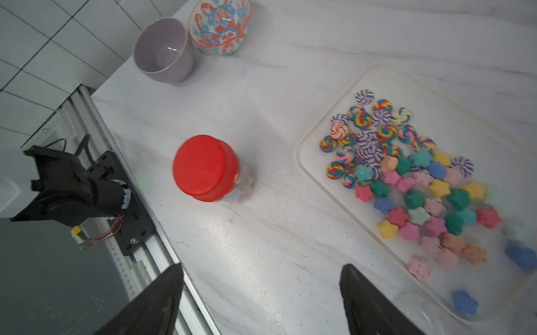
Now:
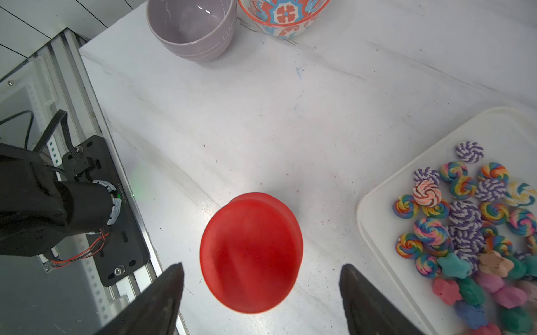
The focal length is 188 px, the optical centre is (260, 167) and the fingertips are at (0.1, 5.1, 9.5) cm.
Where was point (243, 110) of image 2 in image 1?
[208, 109]
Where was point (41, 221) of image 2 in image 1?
[77, 199]
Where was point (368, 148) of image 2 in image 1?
[297, 112]
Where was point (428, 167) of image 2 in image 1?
[338, 114]
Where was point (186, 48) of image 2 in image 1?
[161, 73]
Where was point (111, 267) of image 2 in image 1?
[128, 239]
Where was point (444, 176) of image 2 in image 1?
[350, 116]
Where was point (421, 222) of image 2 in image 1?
[339, 151]
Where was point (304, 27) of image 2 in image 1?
[238, 43]
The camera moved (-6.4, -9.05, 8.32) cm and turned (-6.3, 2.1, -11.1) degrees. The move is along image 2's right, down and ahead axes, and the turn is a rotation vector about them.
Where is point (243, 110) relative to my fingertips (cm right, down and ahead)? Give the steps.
In image 1: (208, 109)
Lens distortion: small
Corrected for the turn = (208, 109) rotated by (6.3, -2.1, 11.1) degrees = (213, 75)
Disparity in y = 75 - 110 = -35 px
Pixels from centre = 75 - 167 = -92 px
Depth = (focal length × move down - pixels from centre × move ahead) / disparity = (188 × (-9.05) - (-92) × 8.32) / (-35) = (-1701.4 - (-765.44)) / (-35) = -935.96 / (-35) = 26.7 cm
Right of the camera ≈ -2.5 cm
Down from the camera ≈ -7.5 cm
From the fingertips = (right, down, depth) - fingertips = (-2.5, -7.5, 26.7) - (0.1, 5.1, 9.5) = (-2.6, -12.6, 17.2) cm
Between the fingers? no
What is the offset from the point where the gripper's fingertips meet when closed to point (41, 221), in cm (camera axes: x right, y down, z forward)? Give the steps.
In image 1: (77, 199)
Lens distortion: small
Corrected for the turn = (77, 199) rotated by (6.3, -2.1, 11.1) degrees = (63, 141)
Disparity in y = 141 - 221 = -80 px
Pixels from centre = 141 - 167 = -26 px
Depth = (focal length × move down - pixels from centre × move ahead) / disparity = (188 × (-9.05) - (-26) × 8.32) / (-80) = (-1701.4 - (-216.32)) / (-80) = -1485.08 / (-80) = 18.6 cm
Right of the camera ≈ -21.8 cm
Down from the camera ≈ 5.0 cm
From the fingertips = (right, down, depth) - fingertips = (-21.8, 5.0, 18.6) - (0.1, 5.1, 9.5) = (-21.9, -0.1, 9.1) cm
Between the fingers? no
